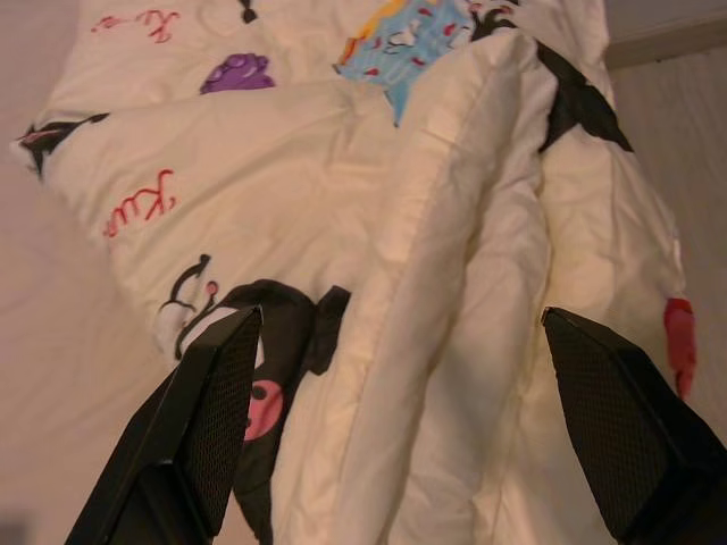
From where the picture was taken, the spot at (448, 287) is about 23.1 cm away.
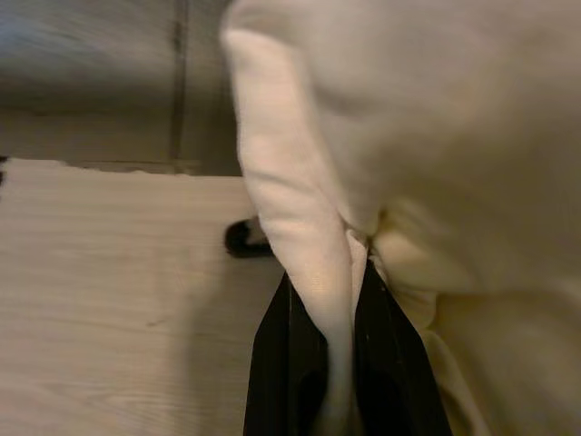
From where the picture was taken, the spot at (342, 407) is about 6.8 cm away.
